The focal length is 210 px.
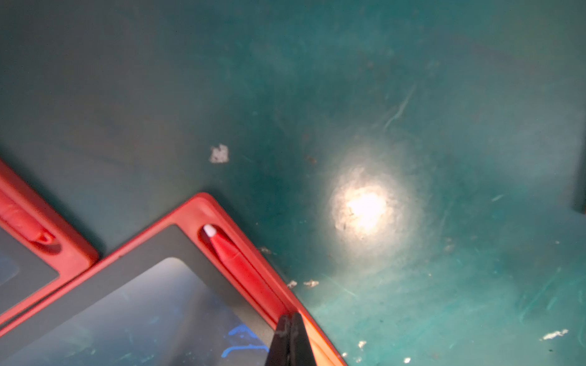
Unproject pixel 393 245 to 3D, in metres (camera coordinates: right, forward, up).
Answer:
(0.040, 0.084, -0.024)

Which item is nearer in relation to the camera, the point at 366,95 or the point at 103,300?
the point at 366,95

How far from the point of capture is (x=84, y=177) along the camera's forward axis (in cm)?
7.0

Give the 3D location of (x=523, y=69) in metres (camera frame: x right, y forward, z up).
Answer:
(0.066, 0.063, 0.030)

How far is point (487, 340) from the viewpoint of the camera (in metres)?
0.107

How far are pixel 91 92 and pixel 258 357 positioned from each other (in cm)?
12.0

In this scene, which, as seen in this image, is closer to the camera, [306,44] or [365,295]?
[306,44]

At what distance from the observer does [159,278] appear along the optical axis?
82mm

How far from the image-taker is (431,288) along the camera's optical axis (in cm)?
9.3

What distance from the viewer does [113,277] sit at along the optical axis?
0.081 metres

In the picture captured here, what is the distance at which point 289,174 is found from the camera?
0.236 feet

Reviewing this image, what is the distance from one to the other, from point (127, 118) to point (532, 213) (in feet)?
0.476

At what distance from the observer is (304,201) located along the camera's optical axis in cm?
7.6

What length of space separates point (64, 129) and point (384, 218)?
4.28 inches

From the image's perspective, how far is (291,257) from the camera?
0.276 ft

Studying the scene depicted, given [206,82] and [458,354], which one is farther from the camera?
[458,354]

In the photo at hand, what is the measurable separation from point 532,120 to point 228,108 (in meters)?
0.095

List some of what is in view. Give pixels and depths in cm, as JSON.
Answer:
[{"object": "writing tablet", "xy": [189, 209], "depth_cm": 7.3}]
